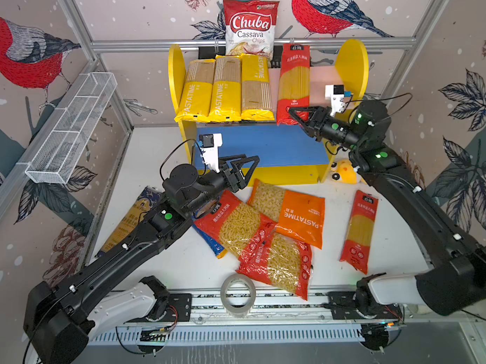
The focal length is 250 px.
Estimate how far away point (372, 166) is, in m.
0.533
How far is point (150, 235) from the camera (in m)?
0.499
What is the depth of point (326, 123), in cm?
61.9
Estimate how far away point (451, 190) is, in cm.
80.8
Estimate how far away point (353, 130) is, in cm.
57.2
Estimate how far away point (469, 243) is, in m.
0.419
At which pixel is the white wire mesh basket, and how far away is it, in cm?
(86, 107), 87.0 cm
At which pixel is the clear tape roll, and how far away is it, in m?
(242, 277), 0.764 m
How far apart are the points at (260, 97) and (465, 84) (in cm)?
60.6
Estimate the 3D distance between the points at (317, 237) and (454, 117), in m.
0.569
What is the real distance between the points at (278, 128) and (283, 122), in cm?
2.1
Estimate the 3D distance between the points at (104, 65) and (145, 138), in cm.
37.0
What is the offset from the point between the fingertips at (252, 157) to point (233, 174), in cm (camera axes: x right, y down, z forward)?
-4.6, 3.5, -7.4
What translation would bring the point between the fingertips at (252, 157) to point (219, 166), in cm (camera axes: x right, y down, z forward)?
-8.0, 1.8, -5.9
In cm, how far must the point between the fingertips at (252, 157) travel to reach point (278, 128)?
10.2
